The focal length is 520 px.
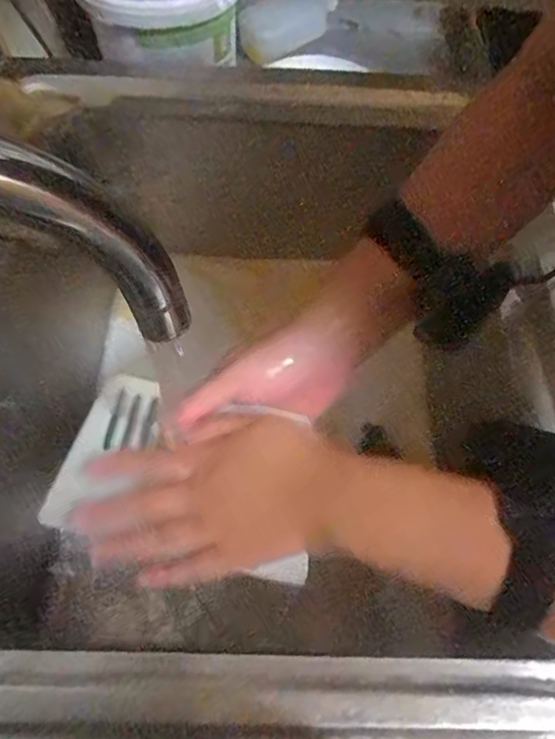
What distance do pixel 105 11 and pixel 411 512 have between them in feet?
2.174

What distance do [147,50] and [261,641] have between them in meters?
0.662

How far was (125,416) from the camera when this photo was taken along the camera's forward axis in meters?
0.355

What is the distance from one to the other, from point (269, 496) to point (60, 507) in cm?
14.9

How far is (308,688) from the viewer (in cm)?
28.2

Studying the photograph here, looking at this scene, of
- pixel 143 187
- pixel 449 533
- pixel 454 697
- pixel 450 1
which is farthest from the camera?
pixel 450 1

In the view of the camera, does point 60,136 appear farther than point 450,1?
No

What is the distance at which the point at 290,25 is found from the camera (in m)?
0.831

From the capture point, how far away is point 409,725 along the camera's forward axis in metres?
0.272

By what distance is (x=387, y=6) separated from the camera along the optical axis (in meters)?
0.863

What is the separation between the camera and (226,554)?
298mm

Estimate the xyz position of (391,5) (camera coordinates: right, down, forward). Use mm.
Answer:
(188, -597, 863)

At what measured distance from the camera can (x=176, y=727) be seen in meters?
0.275

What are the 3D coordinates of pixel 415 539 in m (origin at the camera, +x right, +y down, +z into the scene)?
(0.070, 0.086, 0.255)

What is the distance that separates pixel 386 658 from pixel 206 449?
0.530ft

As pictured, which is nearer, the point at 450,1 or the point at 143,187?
the point at 143,187

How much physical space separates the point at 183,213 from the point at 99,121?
143 millimetres

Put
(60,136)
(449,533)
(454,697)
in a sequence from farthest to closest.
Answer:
(60,136) > (454,697) > (449,533)

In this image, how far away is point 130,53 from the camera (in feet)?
2.124

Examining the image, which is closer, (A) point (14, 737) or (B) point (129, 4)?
(A) point (14, 737)

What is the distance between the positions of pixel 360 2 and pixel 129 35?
1.415ft

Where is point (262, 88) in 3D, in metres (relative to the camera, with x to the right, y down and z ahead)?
(-0.015, -0.301, 0.567)

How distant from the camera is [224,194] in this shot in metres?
0.650
